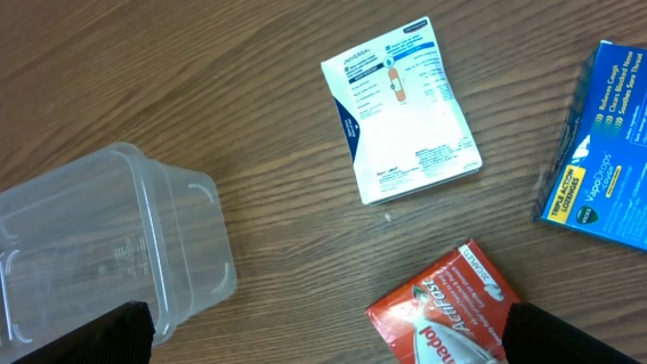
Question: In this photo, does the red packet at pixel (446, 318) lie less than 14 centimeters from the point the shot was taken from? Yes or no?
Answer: no

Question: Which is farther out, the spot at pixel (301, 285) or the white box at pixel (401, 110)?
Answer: spot at pixel (301, 285)

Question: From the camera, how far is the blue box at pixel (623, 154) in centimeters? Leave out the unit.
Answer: 21.0

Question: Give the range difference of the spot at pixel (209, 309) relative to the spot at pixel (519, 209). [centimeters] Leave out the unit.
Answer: 7.2

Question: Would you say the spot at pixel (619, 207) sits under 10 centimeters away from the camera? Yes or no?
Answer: no

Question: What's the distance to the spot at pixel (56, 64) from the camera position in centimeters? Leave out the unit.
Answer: 41.3

